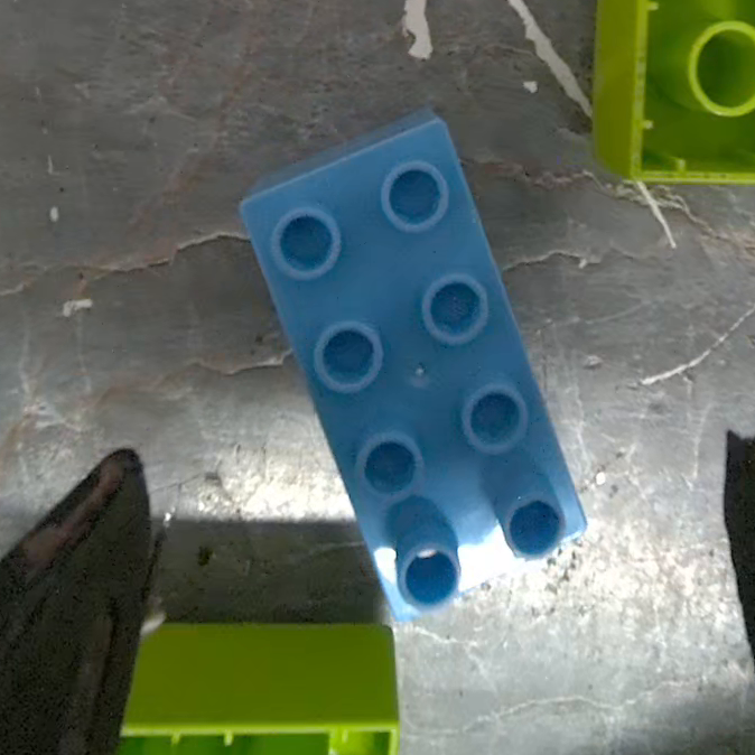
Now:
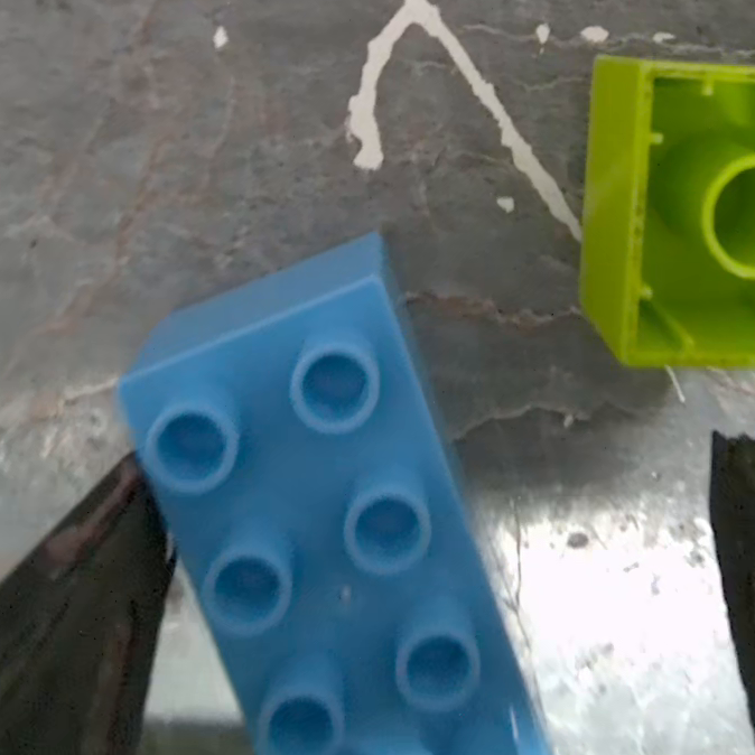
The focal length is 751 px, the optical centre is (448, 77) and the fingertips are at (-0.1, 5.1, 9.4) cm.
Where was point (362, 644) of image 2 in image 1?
[432, 409]
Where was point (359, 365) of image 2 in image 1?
[433, 179]
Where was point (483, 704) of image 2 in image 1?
[527, 457]
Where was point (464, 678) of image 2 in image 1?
[514, 429]
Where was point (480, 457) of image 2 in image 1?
[514, 292]
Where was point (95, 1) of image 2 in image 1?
out of view
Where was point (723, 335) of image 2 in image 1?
[706, 163]
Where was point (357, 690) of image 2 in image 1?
[429, 444]
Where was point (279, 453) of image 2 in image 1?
[369, 252]
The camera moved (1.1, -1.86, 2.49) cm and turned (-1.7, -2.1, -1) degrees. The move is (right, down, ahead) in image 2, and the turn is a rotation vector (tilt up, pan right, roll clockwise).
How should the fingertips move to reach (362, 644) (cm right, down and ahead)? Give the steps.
Match in image 1: (432, 409)
Lens distortion: small
With the camera's turn undone = (432, 409) rotated by (1.7, 2.1, 1) degrees = (454, 383)
Parallax in y = 383 - 644 = -261 px
Pixels from centre = 383 - 77 = 306 px
Depth = (focal length * move down - pixels from centre * move ahead) / parallax = (751 * (-1.86) - 306 * 2.49) / (-261) = (-1396.86 - 761.94) / (-261) = -2158.8 / (-261) = 8.3 cm
Right of the camera ≈ -0.9 cm
Down from the camera ≈ 5.9 cm
From the fingertips = (right, down, depth) - fingertips = (-0.9, 5.9, 8.3) - (-0.1, 5.1, 9.4) = (-0.8, 0.8, -1.1) cm
Would the fingertips close on that exact spot? yes
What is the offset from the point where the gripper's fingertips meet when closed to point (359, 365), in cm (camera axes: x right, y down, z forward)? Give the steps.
Match in image 1: (433, 179)
Lens distortion: small
With the camera's turn undone = (433, 179) rotated by (1.7, 2.1, 1) degrees = (459, 156)
Parallax in y = 156 - 365 = -209 px
Pixels from centre = 156 - 77 = 79 px
Depth = (focal length * move down - pixels from centre * move ahead) / parallax = (751 * (-1.86) - 79 * 2.49) / (-209) = (-1396.86 - 196.71) / (-209) = -1593.57 / (-209) = 7.6 cm
Right of the camera = (x - centre x) * depth / focal length = (359 - 448) * 7.6 / 751 = -0.9 cm
Down from the camera = (y - centre y) * depth / focal length = (365 - 77) * 7.6 / 751 = 2.9 cm
From the fingertips = (right, down, depth) - fingertips = (-0.9, 2.9, 7.6) - (-0.1, 5.1, 9.4) = (-0.8, -2.2, -1.8) cm
Would the fingertips close on that exact spot? no
